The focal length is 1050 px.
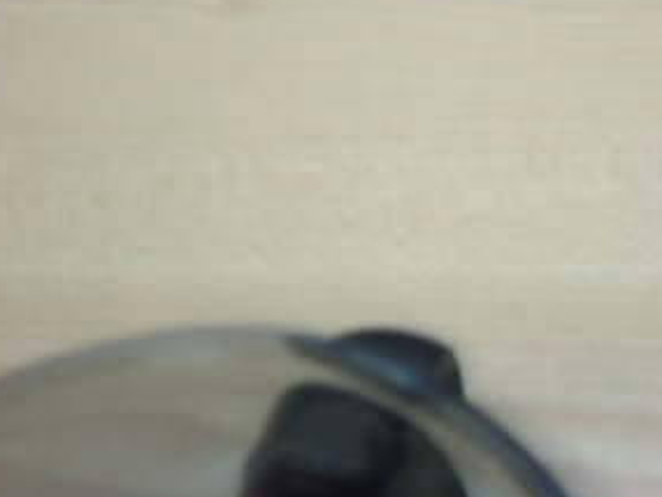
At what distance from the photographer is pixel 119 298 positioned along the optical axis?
175 millimetres

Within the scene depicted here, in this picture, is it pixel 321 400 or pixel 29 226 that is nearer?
pixel 321 400

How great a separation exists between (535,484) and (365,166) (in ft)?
0.24

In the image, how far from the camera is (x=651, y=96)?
0.606 ft

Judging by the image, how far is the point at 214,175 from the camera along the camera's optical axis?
19.4 cm

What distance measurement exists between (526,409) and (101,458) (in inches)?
2.30

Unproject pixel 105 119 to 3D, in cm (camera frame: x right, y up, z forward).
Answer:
(-4.5, 2.6, 21.5)

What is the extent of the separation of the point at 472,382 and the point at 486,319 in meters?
0.01

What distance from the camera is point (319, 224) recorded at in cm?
17.8

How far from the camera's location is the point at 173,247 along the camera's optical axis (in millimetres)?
181

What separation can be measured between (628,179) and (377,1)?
0.272ft

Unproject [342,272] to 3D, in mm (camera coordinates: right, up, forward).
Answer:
(2, -4, 168)

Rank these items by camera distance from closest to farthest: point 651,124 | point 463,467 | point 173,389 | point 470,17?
point 463,467 < point 173,389 < point 651,124 < point 470,17

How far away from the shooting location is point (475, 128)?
18.8 cm

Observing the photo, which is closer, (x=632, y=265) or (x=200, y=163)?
(x=632, y=265)

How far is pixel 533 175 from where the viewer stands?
176mm

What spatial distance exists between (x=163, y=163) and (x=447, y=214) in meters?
0.06

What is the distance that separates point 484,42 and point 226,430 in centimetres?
9.9

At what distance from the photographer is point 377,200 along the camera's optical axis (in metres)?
0.18

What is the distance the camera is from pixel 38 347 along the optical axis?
170 millimetres

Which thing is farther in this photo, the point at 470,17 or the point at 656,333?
the point at 470,17

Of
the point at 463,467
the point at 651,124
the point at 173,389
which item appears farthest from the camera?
the point at 651,124

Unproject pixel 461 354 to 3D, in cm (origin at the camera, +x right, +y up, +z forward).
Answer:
(1.9, -1.5, 15.1)
